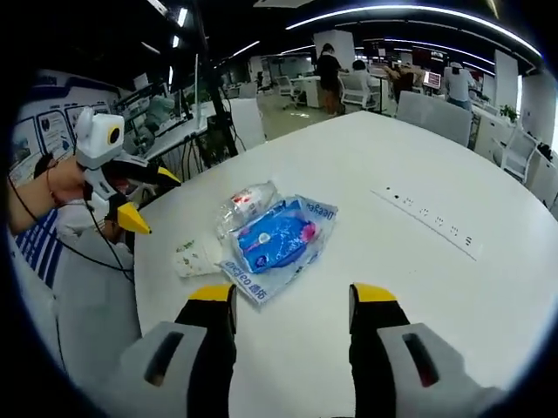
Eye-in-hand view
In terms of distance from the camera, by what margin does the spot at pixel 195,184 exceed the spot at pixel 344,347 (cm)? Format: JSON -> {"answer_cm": 36.4}
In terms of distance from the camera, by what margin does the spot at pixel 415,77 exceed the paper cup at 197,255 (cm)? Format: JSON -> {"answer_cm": 111.0}
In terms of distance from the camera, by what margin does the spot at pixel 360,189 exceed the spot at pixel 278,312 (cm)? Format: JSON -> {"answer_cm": 17.0}
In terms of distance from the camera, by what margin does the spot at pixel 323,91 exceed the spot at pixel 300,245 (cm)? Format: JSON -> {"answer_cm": 282.3}
